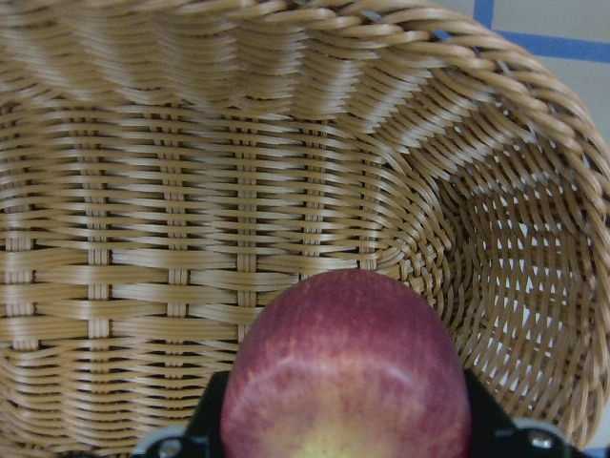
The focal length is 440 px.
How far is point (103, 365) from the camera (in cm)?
20.7
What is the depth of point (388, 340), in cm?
12.6
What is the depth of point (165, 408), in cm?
21.9
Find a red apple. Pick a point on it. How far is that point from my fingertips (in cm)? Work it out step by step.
Where the fingertips would meet: pixel (339, 388), depth ≈ 16.0 cm
Red apple: pixel (348, 371), depth ≈ 12.1 cm
Forward = object depth - fingertip depth = 12.1 - 16.0 = -3.9 cm
Right of the fingertips ≈ 0.0 cm
Down from the fingertips ≈ -1.9 cm
Total distance = √(forward² + right² + down²) = √((-3.9)² + 0.0² + (-1.9)²) = 4.3 cm
